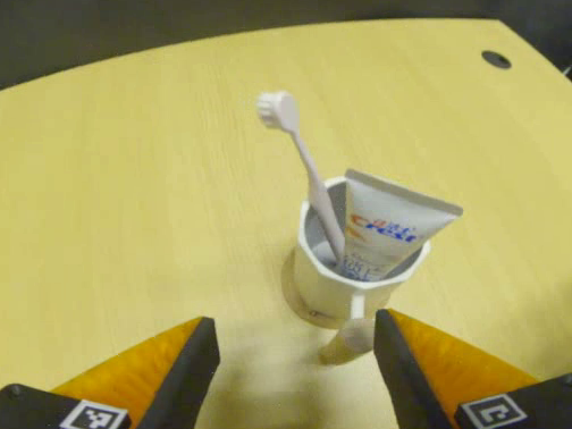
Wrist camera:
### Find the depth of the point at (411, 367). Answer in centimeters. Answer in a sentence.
Along the camera's viewing axis, the point at (411, 367) is 10.9 cm out.

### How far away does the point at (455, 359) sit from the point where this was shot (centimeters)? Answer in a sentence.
From the viewpoint of this photo, the point at (455, 359) is 11.0 cm away.

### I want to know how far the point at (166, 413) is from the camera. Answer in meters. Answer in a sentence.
From the lens, the point at (166, 413) is about 0.086 m away.

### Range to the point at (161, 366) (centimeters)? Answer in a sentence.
Relative to the camera, the point at (161, 366) sits at a depth of 11.2 cm.

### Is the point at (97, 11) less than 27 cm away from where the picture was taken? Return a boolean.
False

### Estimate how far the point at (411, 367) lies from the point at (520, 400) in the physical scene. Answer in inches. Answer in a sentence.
Taking depth into account, the point at (520, 400) and the point at (411, 367) are 1.7 in apart.

